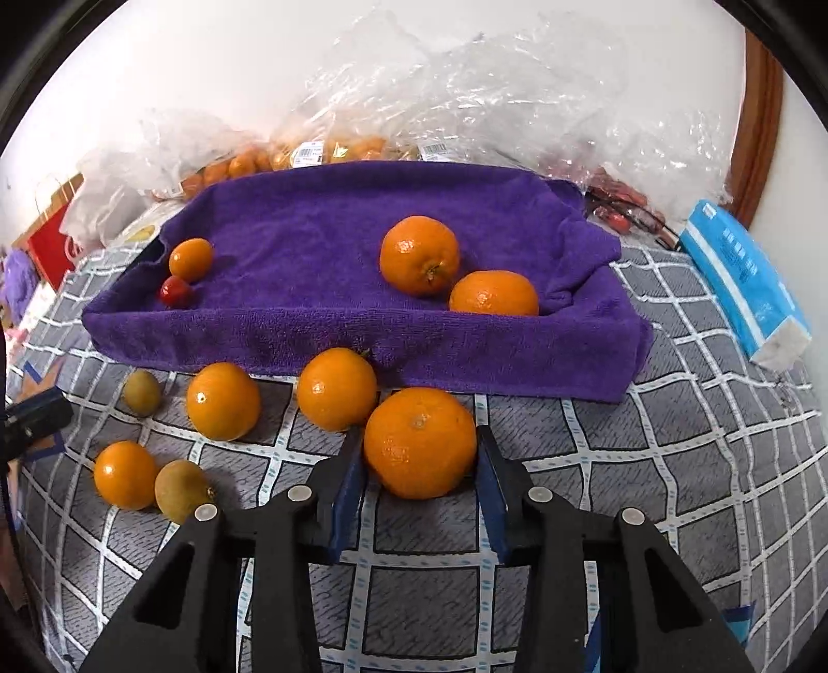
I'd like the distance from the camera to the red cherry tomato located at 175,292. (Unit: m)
0.158 m.
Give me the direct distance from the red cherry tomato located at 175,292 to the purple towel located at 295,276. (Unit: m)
0.084 m.
